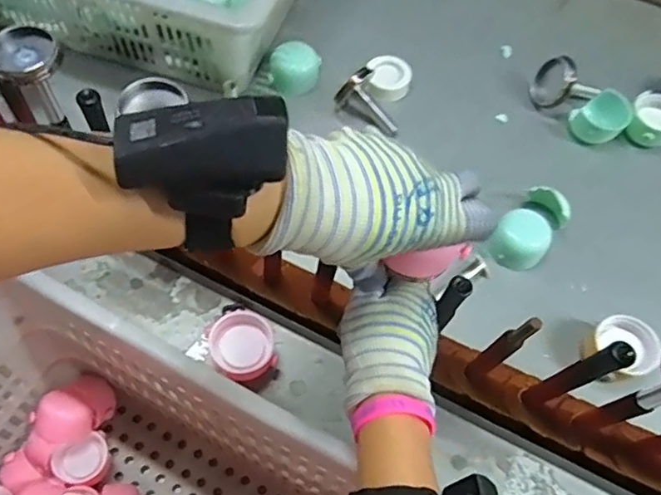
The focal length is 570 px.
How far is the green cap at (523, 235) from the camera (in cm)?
58.7
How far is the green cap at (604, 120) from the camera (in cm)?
66.1
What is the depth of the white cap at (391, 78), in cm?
69.0
